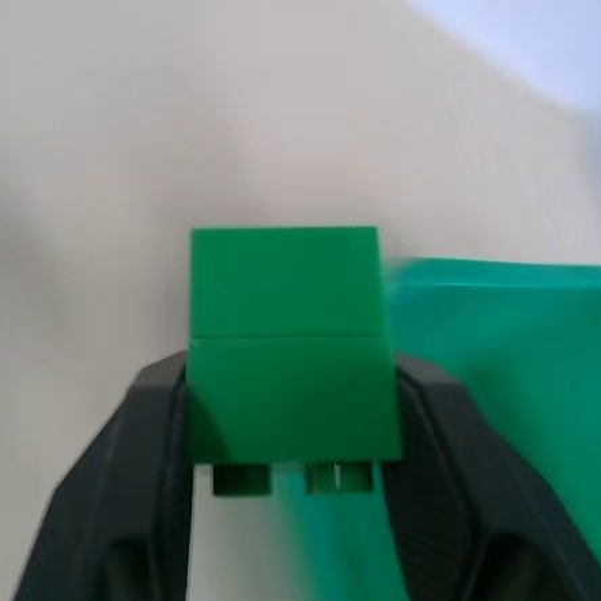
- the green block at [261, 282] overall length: 30mm
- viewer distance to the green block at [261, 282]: 85mm
